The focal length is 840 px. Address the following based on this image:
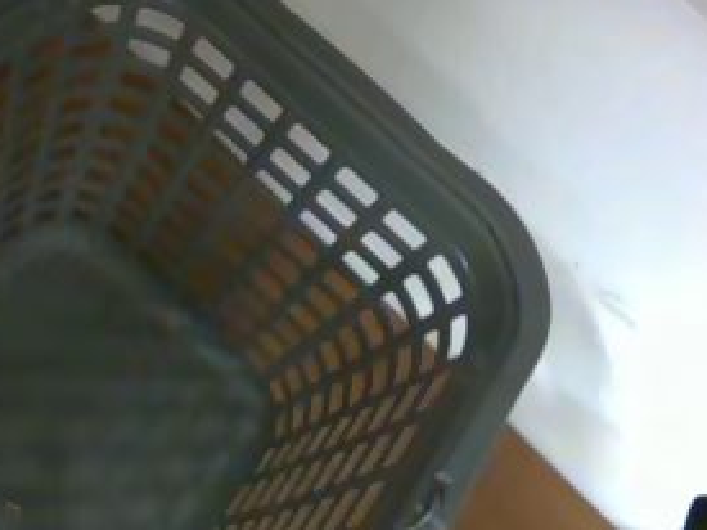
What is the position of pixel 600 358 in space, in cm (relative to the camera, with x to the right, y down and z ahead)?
(18.7, 7.2, 66.1)

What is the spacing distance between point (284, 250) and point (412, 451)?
175 mm

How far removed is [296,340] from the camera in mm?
562

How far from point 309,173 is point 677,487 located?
17.05 inches

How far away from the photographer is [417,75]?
59.0 cm

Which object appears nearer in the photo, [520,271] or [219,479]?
[520,271]

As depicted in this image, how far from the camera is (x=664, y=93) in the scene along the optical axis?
505mm

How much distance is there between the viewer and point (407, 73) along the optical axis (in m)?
0.594

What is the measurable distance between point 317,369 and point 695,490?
0.340 meters

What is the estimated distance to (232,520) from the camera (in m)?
0.514

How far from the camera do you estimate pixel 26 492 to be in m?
0.503

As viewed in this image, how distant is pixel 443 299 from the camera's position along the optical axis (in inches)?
17.76

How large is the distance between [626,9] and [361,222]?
194 millimetres

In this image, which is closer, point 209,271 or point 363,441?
point 363,441

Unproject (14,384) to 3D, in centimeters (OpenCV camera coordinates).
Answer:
(-22.2, 7.8, 52.6)

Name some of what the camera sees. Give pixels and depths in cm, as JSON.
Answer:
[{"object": "grey basket", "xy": [296, 227], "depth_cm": 49.5}]

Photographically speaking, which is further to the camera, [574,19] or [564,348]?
[564,348]

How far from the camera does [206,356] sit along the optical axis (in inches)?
23.66
